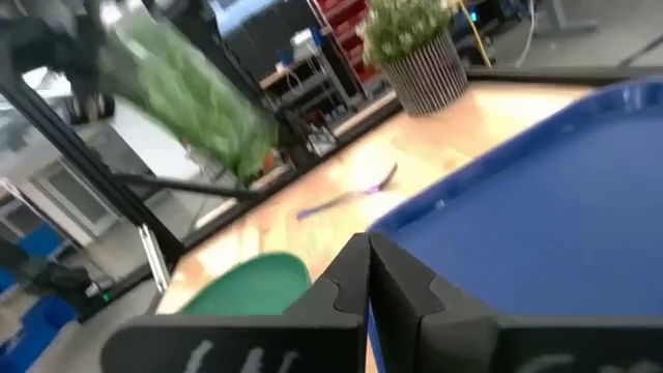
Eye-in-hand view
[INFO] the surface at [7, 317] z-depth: 3.08 meters
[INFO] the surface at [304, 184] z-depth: 0.67 meters
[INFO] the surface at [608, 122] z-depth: 0.33 meters
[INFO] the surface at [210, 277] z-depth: 0.56 meters
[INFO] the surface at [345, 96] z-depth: 3.58 meters
